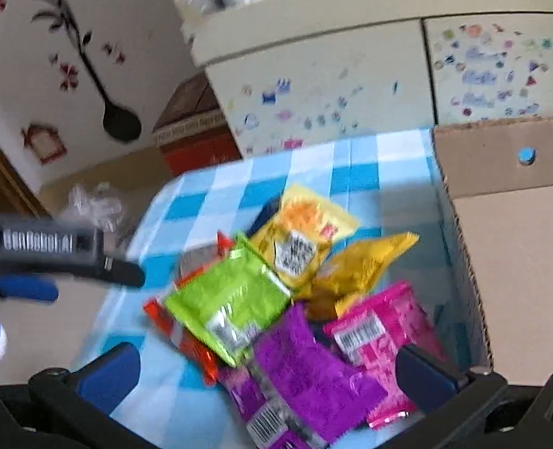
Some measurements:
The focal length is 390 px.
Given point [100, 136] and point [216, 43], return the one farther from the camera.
point [100, 136]

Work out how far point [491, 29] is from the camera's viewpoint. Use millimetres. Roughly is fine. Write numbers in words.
three hundred sixty-five millimetres

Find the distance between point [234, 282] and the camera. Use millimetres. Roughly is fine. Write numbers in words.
two hundred ninety-four millimetres

